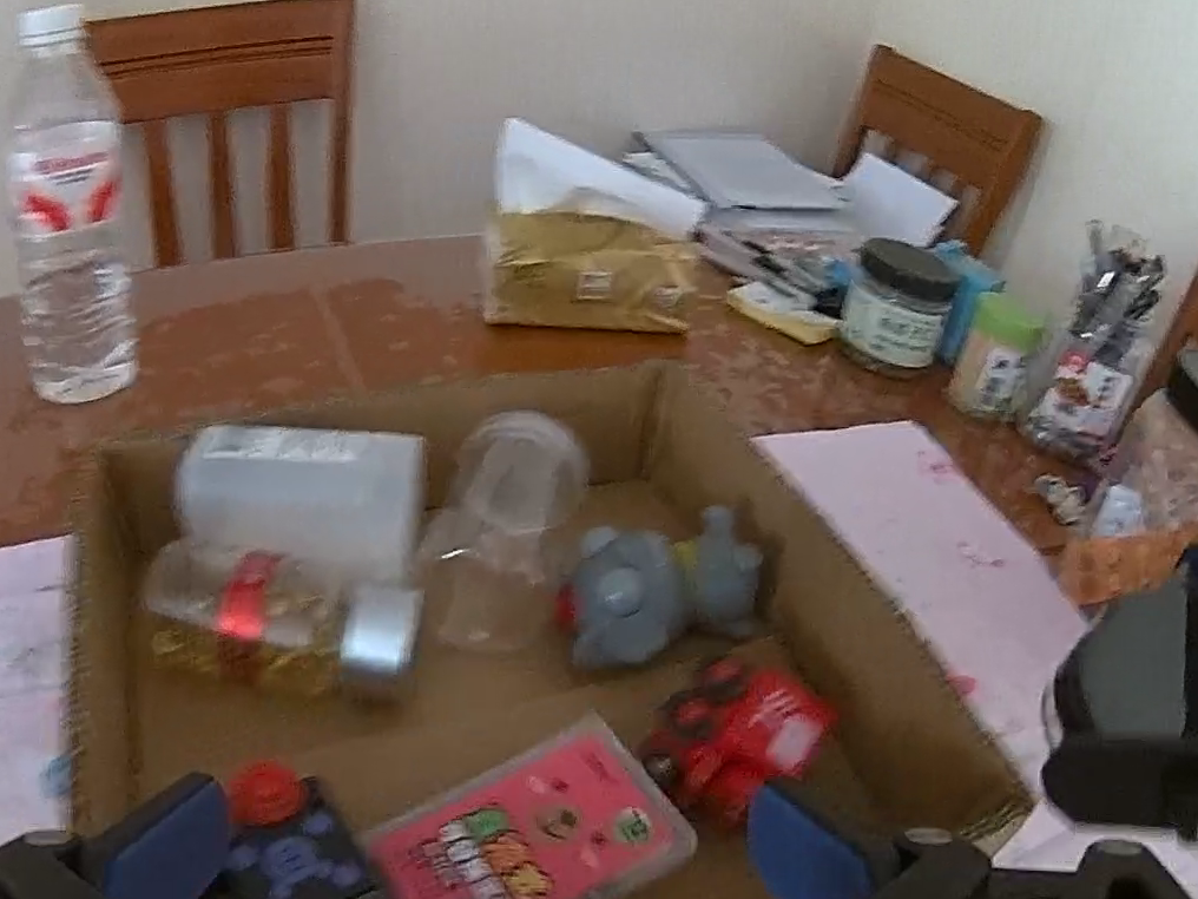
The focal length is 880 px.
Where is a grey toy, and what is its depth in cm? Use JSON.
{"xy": [640, 591], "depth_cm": 29.7}
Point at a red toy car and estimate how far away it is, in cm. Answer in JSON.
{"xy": [745, 724], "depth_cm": 26.4}
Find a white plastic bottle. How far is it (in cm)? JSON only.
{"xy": [64, 150], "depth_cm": 35.8}
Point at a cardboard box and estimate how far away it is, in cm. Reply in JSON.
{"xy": [909, 756], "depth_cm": 25.8}
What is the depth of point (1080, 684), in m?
0.14
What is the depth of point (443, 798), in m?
0.26
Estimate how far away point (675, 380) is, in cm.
37.1
